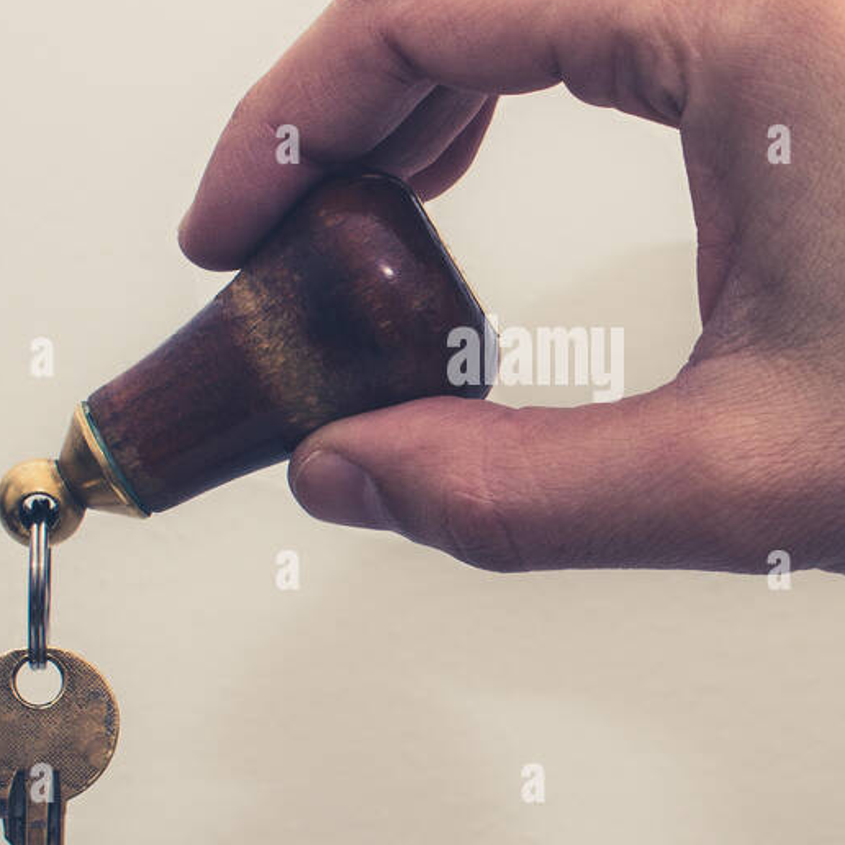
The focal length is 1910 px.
what length is the key ring seen at <36, 578>
Tell me briefly.
Around 2.6 cm long.
Say the depth of the key seen at <36, 793>. Answer in a sentence.
The camera is 28.4 cm from the key seen at <36, 793>.
The key ring seen at <36, 578> is how far from the camera? Tell me briefly.
28.1 cm from the camera.
